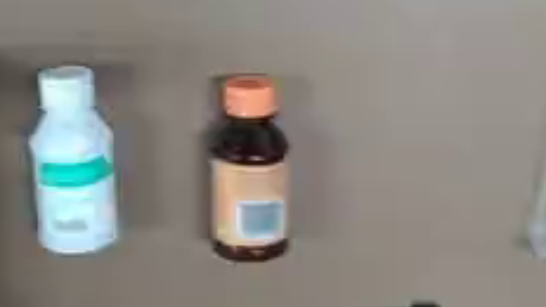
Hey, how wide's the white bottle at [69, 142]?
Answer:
4.2 cm
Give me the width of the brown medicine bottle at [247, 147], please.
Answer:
4.2 cm
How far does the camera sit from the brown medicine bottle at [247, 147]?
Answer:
50.0 cm
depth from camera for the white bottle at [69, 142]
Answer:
49.7 cm
